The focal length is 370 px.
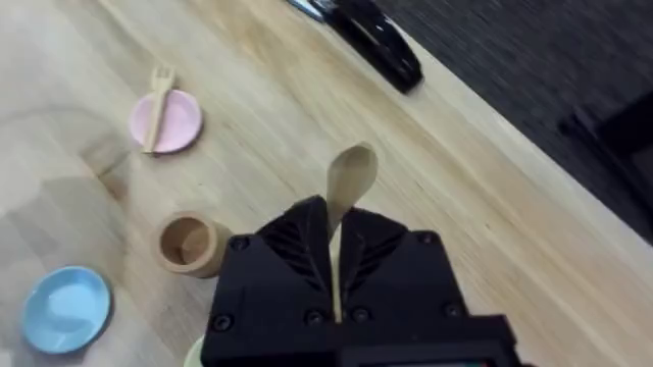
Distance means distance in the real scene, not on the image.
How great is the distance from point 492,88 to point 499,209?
1094 millimetres

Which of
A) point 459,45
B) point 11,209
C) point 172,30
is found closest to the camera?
point 11,209

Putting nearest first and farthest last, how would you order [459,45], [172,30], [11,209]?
[11,209] → [172,30] → [459,45]

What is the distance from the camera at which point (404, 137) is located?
44.6 cm

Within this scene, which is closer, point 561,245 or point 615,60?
point 561,245

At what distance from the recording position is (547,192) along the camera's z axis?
436 millimetres

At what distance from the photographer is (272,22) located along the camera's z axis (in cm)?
48.6

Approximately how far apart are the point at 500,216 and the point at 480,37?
1.237 meters

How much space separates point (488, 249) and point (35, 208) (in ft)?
1.609

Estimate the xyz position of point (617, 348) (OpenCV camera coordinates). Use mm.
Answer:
(298, 177, 387)

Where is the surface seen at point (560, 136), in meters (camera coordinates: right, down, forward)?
(0.815, -0.150, 1.321)

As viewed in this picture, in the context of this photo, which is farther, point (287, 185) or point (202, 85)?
point (202, 85)

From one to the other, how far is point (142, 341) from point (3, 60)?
37.7 cm

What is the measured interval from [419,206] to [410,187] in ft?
0.080

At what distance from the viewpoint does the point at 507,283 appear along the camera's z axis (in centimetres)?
40.0

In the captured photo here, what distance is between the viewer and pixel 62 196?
1.320 feet

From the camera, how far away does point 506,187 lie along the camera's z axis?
43.5 centimetres

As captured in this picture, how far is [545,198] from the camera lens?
433 mm

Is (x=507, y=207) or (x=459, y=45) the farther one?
(x=459, y=45)

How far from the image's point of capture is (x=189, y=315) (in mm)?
373

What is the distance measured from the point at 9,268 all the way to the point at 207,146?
230mm

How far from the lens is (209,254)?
337 mm

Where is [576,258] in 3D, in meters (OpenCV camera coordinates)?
(0.273, 0.089, 0.413)
